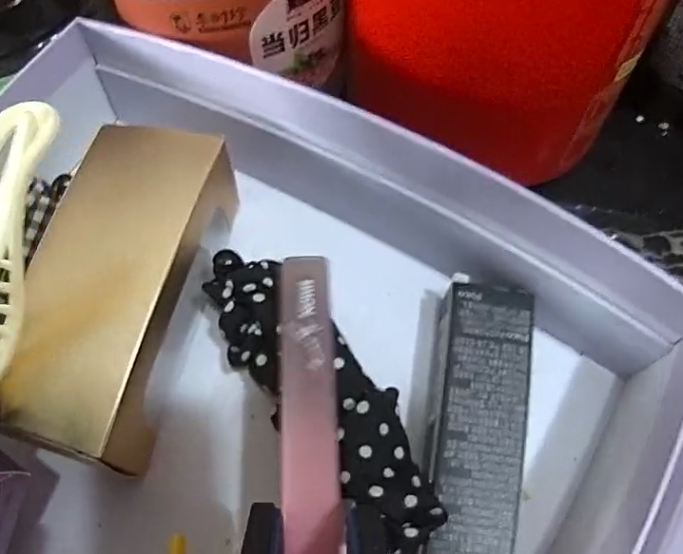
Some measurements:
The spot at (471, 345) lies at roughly 16.1 cm from the camera.
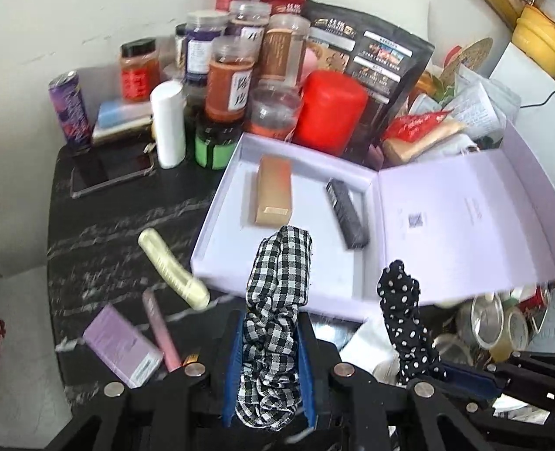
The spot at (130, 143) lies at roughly 40.6 cm from the camera.
